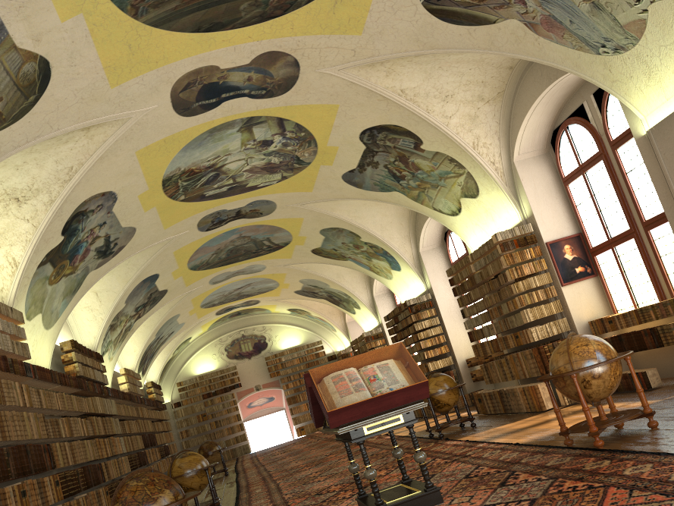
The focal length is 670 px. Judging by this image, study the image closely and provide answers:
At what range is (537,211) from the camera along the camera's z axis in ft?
48.1

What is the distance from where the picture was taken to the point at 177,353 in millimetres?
37497

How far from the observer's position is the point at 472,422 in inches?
586

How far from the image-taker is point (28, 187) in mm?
12007

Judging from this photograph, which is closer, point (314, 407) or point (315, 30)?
point (314, 407)

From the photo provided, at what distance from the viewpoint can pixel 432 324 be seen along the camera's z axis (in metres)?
21.9

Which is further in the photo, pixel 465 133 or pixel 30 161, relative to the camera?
pixel 465 133

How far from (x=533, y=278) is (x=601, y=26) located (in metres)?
5.80

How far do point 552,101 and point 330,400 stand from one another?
28.9 feet

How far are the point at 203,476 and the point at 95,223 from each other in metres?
5.90

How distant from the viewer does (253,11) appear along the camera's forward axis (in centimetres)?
1043

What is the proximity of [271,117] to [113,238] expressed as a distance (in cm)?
508

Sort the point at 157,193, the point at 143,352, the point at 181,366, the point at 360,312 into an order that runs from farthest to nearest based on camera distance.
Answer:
the point at 181,366
the point at 360,312
the point at 143,352
the point at 157,193

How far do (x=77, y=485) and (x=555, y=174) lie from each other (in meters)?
11.9

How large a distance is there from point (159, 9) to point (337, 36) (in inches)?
127

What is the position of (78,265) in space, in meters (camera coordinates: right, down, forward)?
(-5.97, 0.28, 15.41)

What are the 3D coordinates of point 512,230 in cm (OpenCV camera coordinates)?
(374, -48, 1446)

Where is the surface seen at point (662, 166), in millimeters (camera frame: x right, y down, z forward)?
(4942, -1310, 10370)

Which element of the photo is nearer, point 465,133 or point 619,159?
point 619,159

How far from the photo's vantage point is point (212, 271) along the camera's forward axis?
25676 mm

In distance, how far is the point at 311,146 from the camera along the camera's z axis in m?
16.0

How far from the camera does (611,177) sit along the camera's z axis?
13105 mm

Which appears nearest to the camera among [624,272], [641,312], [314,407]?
[314,407]
